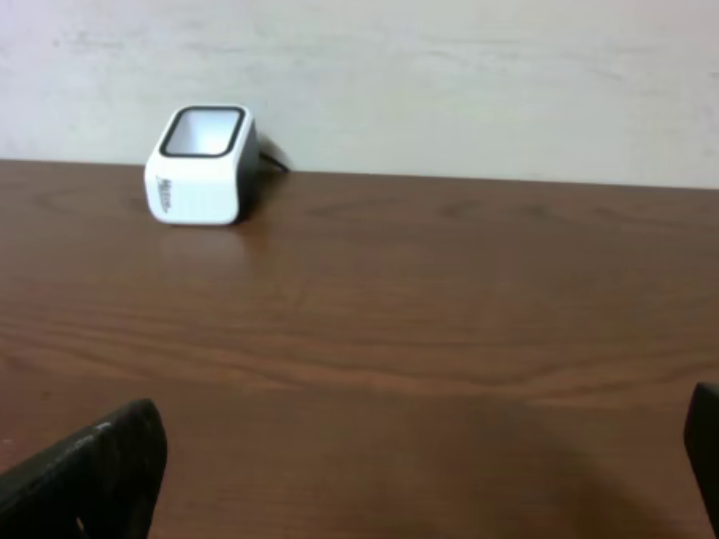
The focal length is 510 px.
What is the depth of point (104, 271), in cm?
42.8
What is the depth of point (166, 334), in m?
0.362
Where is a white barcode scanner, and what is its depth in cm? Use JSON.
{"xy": [204, 158], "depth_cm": 47.7}
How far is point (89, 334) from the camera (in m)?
0.360
